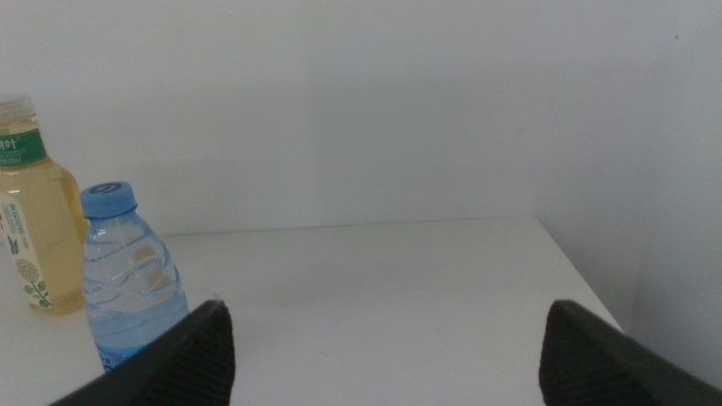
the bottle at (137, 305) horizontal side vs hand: left
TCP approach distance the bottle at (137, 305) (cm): 19.4
